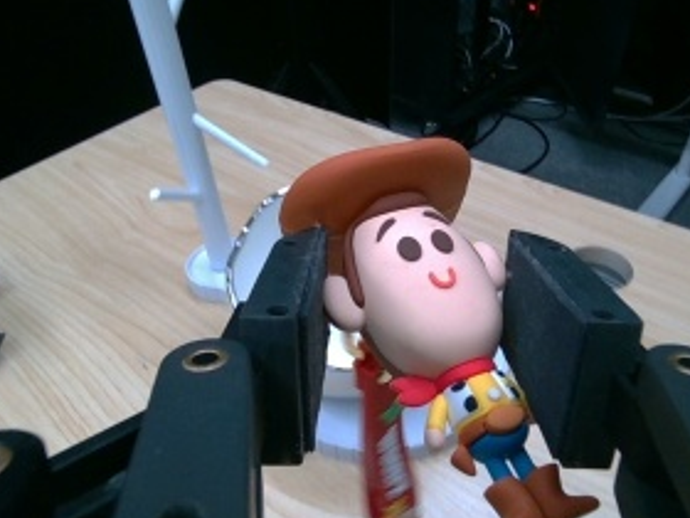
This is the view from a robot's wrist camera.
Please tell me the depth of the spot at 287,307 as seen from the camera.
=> 7.6 cm
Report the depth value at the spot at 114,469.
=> 6.9 cm
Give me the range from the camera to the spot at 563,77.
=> 169.9 cm
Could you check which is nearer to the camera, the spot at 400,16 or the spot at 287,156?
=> The spot at 287,156
